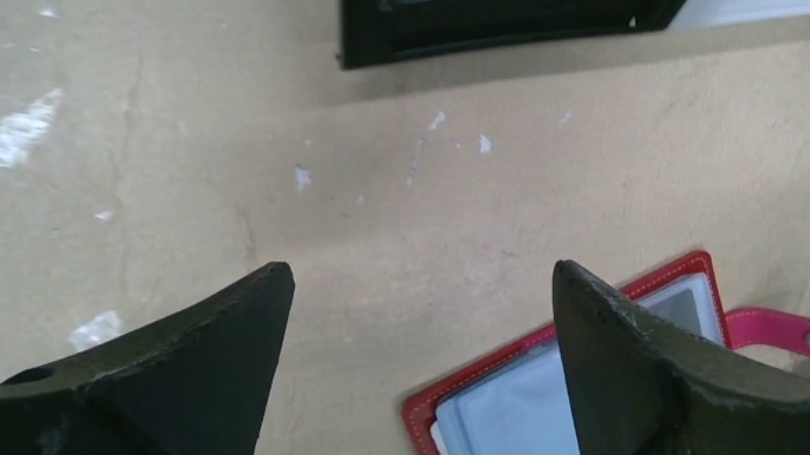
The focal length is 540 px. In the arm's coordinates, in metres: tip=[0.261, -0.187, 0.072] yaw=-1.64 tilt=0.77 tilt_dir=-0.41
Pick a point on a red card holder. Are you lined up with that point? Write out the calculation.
Red card holder: pixel (745, 327)
Going straight down, the gripper lands at: (377, 230)
Gap right in the picture ≈ 0.184 m
Gap up in the picture ≈ -0.061 m
Picture right, in the arm's axes = (cos(yaw), sin(yaw)) = (cos(-1.64), sin(-1.64)) = (-0.069, -0.998)
Picture up, in the arm's axes = (-sin(yaw), cos(yaw)) = (0.998, -0.069)
Move = gap right * picture right + gap up * picture up = 0.184 * (-0.069, -0.998) + (-0.061) * (0.998, -0.069) = (-0.074, -0.179) m
Target = tip + move = (0.261, -0.187) + (-0.074, -0.179) = (0.187, -0.366) m
Distance to move = sqrt((-0.074)^2 + (-0.179)^2) = 0.194 m
Lined up (within 0.02 m)? 0.194 >= 0.02, so no
